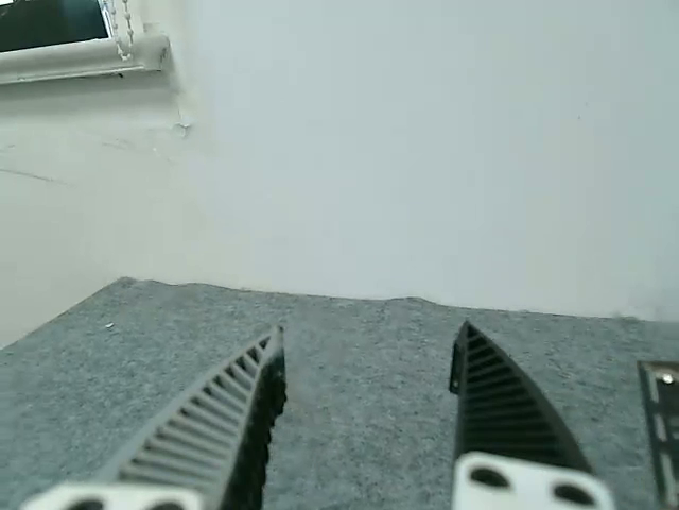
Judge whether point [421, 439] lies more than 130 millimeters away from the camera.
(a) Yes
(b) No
(a)
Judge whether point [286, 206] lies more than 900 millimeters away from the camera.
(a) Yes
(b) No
(b)
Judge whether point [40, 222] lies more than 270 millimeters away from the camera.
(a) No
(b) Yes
(b)
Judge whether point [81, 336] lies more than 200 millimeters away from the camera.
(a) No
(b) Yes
(b)
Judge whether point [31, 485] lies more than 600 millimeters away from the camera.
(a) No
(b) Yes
(a)
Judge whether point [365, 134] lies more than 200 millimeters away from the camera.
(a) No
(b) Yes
(b)
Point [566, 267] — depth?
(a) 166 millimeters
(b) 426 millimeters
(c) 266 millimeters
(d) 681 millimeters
(b)
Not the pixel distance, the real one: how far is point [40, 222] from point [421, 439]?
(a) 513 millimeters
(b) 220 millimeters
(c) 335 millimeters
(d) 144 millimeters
(a)
